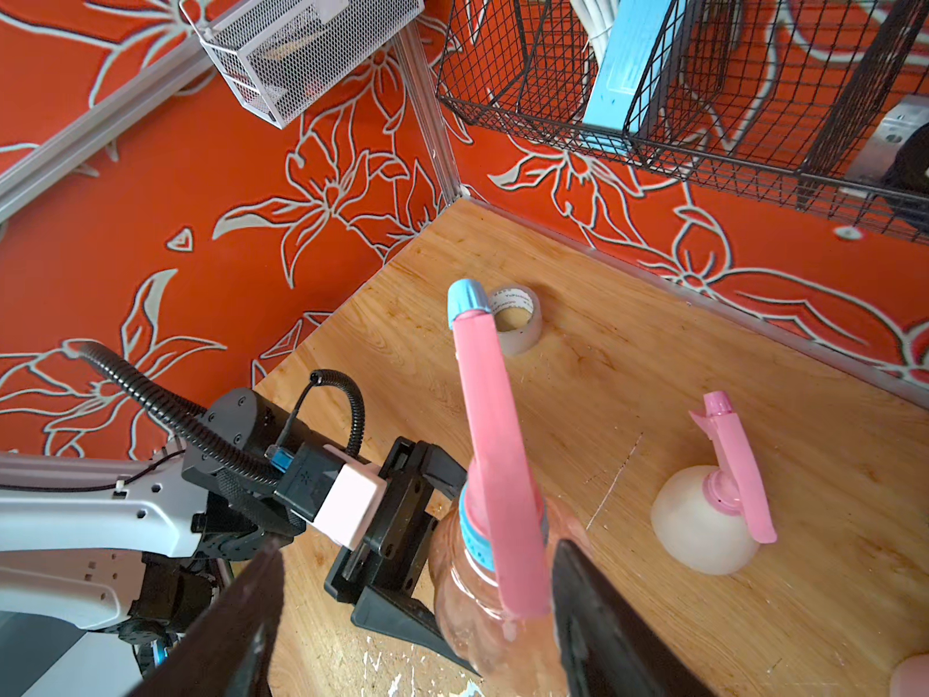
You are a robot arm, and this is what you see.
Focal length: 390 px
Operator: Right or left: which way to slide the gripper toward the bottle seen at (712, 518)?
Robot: right
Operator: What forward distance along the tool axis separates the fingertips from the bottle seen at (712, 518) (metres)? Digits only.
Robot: 0.156
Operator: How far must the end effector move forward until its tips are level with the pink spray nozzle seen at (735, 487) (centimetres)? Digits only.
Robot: 13.8
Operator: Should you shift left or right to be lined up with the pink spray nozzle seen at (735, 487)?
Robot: right
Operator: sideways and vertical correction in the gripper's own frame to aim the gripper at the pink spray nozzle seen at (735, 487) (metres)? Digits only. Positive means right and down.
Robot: (0.218, 0.118)
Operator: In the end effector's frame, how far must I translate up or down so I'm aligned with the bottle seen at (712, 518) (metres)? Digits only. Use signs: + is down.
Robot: 0.167
